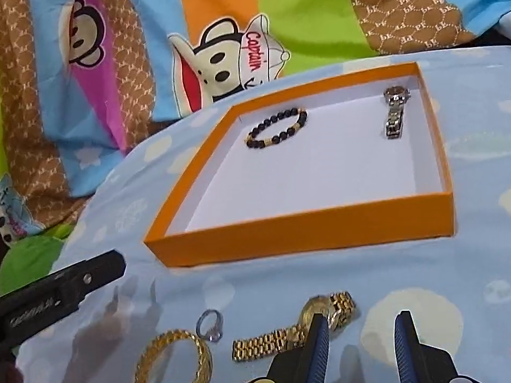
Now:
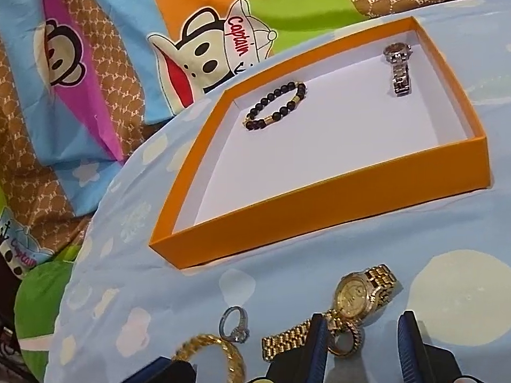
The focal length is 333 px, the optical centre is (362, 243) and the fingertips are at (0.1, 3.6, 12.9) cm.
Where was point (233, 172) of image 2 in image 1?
[228, 186]
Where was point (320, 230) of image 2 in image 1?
[298, 253]
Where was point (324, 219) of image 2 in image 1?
[304, 244]
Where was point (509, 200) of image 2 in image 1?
[468, 249]
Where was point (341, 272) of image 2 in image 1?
[309, 293]
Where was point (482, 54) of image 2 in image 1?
[473, 108]
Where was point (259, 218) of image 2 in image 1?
[246, 234]
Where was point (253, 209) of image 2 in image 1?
[243, 226]
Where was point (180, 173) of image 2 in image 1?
[180, 178]
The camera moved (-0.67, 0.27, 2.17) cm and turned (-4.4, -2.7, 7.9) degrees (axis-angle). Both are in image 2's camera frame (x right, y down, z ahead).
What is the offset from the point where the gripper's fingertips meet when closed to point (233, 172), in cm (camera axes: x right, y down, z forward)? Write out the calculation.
Match in image 1: (228, 186)
Lens distortion: too large to triangulate
Depth ≈ 25.1 cm
Right of the camera ≈ -10.5 cm
Down from the camera ≈ -5.8 cm
Offset = (right, down, depth) - fingertips = (-10.5, -5.8, 25.1) - (0.1, 3.6, 12.9) = (-10.6, -9.4, 12.2) cm
Between the fingers? no
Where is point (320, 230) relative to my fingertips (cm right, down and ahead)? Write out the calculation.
Match in image 1: (298, 253)
Lens distortion: small
With the camera's turn undone = (298, 253) rotated by (4.4, 2.7, -7.9) degrees = (314, 235)
Disparity in x = 314 - 320 = -6 px, too small to triangulate
Depth ≈ 17.9 cm
Right of the camera = (x - centre x) × depth / focal length = (320 - 362) × 17.9 / 333 = -2.3 cm
Down from the camera = (y - centre y) × depth / focal length = (230 - 243) × 17.9 / 333 = -0.7 cm
Offset = (right, down, depth) - fingertips = (-2.3, -0.7, 17.9) - (0.1, 3.6, 12.9) = (-2.4, -4.3, 5.0) cm
Between the fingers? no
